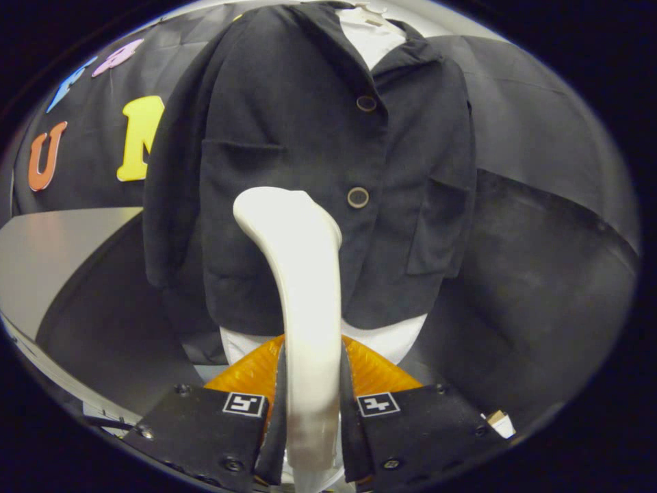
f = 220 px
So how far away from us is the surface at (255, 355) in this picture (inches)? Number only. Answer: 4.1
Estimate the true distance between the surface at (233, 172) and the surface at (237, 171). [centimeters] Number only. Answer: 0.5
